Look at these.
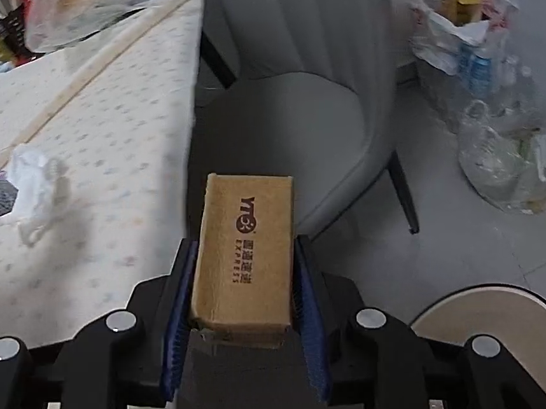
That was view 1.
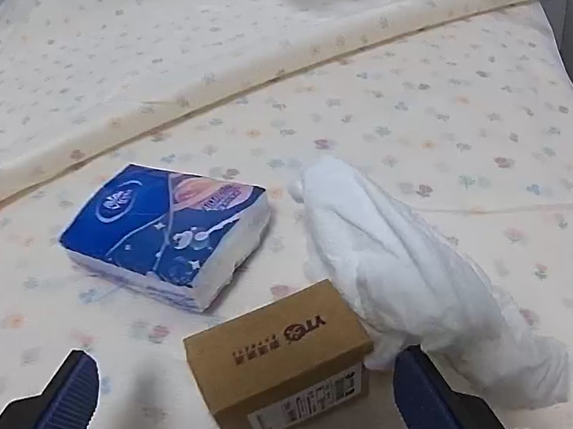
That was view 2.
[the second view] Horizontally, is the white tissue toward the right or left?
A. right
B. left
A
